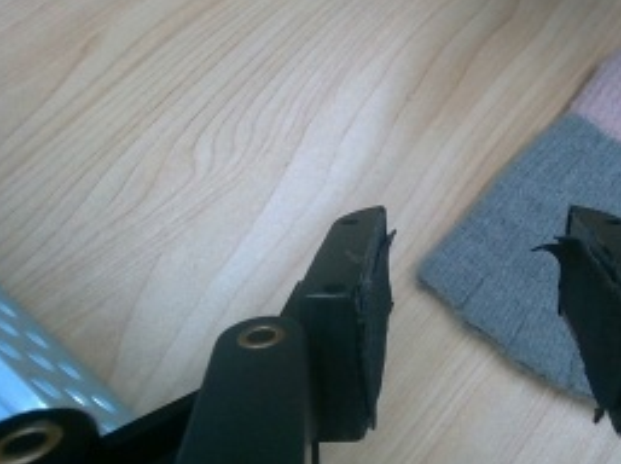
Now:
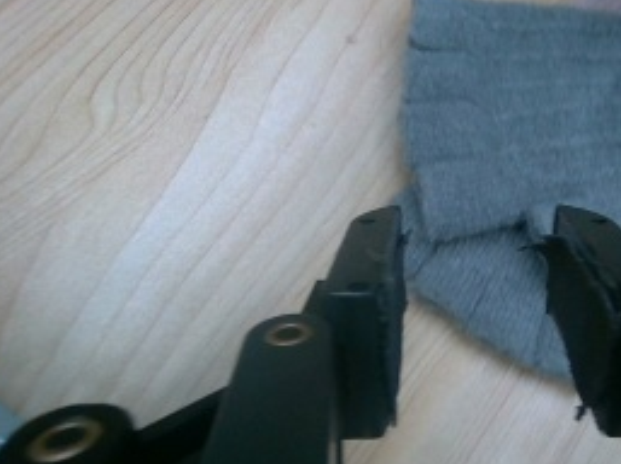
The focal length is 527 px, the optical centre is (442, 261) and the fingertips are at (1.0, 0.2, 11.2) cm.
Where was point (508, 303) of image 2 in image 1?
[545, 331]
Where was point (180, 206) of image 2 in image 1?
[264, 240]
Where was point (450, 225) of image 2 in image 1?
[495, 262]
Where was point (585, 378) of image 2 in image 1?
[603, 380]
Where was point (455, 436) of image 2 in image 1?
[496, 449]
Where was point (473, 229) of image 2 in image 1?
[515, 264]
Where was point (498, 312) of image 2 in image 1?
[537, 339]
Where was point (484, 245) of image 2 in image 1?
[525, 278]
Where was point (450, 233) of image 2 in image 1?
[495, 268]
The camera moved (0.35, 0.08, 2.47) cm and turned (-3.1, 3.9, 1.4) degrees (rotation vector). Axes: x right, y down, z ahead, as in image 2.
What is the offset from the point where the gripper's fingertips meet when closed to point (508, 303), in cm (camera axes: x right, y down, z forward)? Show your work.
Same point in image 1: (545, 331)
Lens distortion: small
Corrected for the turn = (545, 331) rotated by (3.1, -3.9, -1.4) degrees = (509, 299)
Shift in y = 299 - 303 = -4 px, too small to triangulate
Depth ~ 17.3 cm
Right of the camera = (x - centre x) * depth / focal length = (508 - 442) * 17.3 / 527 = 2.2 cm
Down from the camera = (y - centre y) * depth / focal length = (303 - 261) * 17.3 / 527 = 1.4 cm
From the fingertips = (right, down, depth) - fingertips = (2.2, 1.4, 17.3) - (1.0, 0.2, 11.2) = (1.2, 1.2, 6.1) cm
Between the fingers? no
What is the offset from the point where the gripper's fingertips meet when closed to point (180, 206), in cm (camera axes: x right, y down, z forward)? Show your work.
Same point in image 1: (264, 240)
Lens distortion: small
Corrected for the turn = (264, 240) rotated by (3.1, -3.9, -1.4) degrees = (221, 215)
Shift in x = 221 - 180 = 41 px
Pixels from centre = 221 - 442 = -221 px
Depth = (focal length * move right - pixels from centre * move ahead) / shift = (527 * 0.35 - (-221) * 2.47) / 41 = (184.45 - (-545.87)) / 41 = 730.32 / 41 = 17.8 cm
Right of the camera = (x - centre x) * depth / focal length = (180 - 442) * 17.8 / 527 = -8.8 cm
Down from the camera = (y - centre y) * depth / focal length = (206 - 261) * 17.8 / 527 = -1.9 cm
From the fingertips = (right, down, depth) - fingertips = (-8.8, -1.9, 17.8) - (1.0, 0.2, 11.2) = (-9.8, -2.1, 6.6) cm
Between the fingers? no
